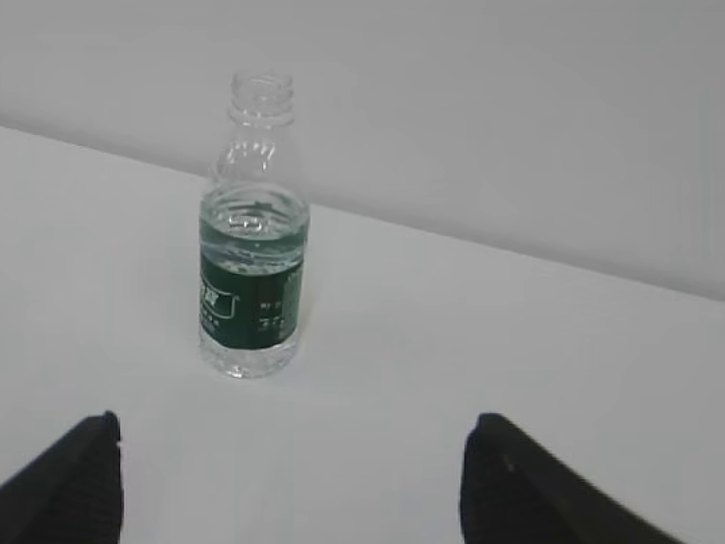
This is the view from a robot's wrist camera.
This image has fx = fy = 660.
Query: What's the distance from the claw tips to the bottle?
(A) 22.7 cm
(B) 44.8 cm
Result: (A) 22.7 cm
